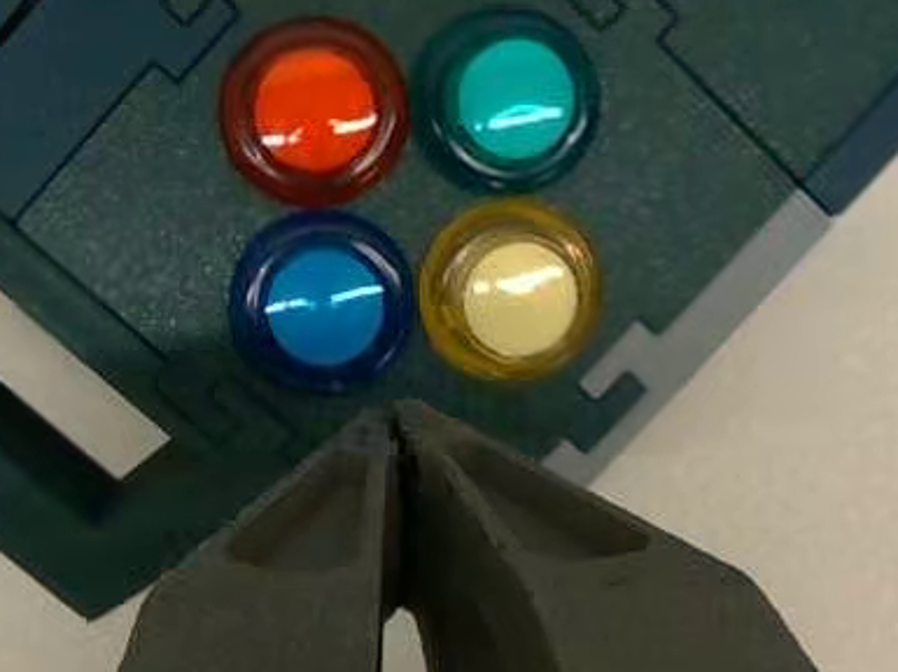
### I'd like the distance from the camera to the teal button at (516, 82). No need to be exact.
7 inches.

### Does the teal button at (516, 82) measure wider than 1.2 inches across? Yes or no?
No.

